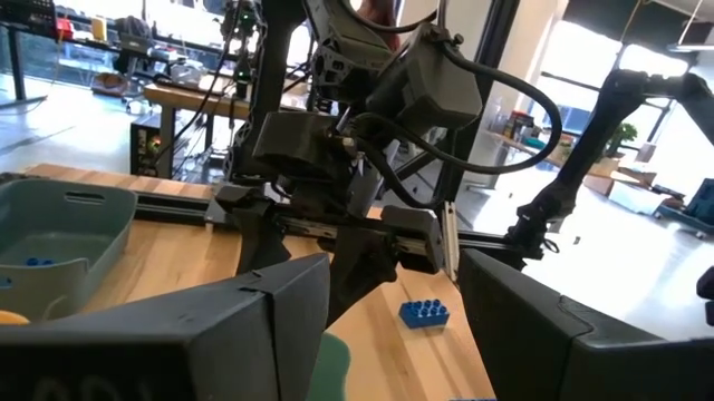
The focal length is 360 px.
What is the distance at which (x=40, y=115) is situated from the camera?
120.67 inches

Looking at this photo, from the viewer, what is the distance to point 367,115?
0.261 m

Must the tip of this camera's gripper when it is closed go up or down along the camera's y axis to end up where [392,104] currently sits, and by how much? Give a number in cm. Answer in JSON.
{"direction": "up", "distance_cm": 9.1}

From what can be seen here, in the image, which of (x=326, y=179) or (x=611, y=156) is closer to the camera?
(x=326, y=179)

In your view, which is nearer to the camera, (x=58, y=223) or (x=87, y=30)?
(x=58, y=223)

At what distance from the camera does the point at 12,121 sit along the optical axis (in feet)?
9.147

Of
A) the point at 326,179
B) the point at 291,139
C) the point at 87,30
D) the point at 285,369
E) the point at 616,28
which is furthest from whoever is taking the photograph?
the point at 616,28

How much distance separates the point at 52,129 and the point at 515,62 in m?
4.372

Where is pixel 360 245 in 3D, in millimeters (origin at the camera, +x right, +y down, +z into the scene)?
(0, 27, 232)

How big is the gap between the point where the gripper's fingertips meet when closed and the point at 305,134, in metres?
0.139

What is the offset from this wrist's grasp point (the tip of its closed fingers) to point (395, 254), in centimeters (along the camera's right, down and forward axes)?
(1.4, 1.6, 13.9)

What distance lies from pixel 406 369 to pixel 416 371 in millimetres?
13

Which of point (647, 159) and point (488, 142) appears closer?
point (488, 142)

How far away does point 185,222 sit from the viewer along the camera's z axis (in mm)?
597

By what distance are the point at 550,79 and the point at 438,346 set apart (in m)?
4.821

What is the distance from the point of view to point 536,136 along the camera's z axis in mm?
3733

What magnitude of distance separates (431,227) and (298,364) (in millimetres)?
160

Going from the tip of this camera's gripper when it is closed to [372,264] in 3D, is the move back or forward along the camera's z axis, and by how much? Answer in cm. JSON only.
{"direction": "forward", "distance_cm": 13.9}

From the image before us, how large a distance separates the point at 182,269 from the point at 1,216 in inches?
8.21

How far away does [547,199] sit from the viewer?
75.0 cm

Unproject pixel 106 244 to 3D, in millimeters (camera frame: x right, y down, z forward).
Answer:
(-345, 55, 485)

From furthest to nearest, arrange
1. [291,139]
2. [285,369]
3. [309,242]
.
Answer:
[309,242]
[291,139]
[285,369]

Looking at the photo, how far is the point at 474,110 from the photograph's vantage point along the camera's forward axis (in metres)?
0.250

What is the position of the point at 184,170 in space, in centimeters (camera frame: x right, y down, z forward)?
(-117.7, -22.1, 240.1)

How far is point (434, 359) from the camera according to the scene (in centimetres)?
44.4

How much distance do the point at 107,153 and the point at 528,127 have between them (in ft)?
12.536

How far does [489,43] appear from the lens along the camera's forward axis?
1.971 feet
